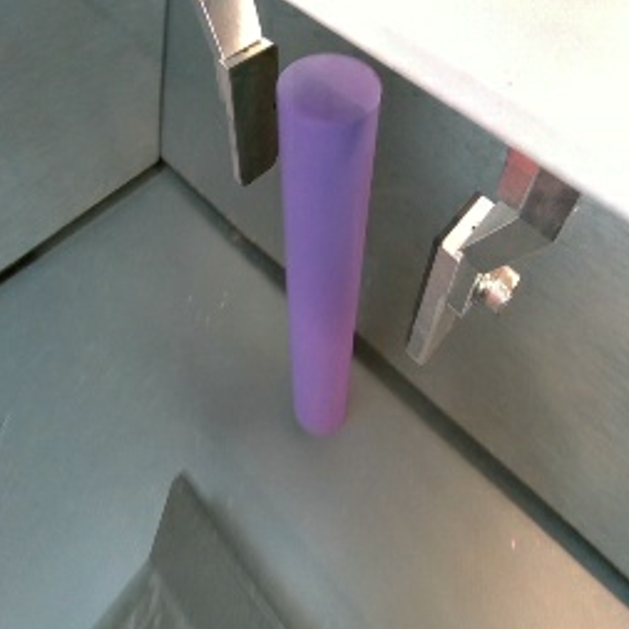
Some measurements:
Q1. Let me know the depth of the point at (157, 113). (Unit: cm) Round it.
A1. Approximately 34 cm.

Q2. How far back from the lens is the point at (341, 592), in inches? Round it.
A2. Approximately 7 in.

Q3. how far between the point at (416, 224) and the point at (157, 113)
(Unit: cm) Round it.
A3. Approximately 24 cm.

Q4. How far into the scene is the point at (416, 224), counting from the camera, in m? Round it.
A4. Approximately 0.23 m.

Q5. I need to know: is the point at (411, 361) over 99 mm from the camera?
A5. Yes.

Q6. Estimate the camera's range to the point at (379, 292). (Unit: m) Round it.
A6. Approximately 0.24 m.

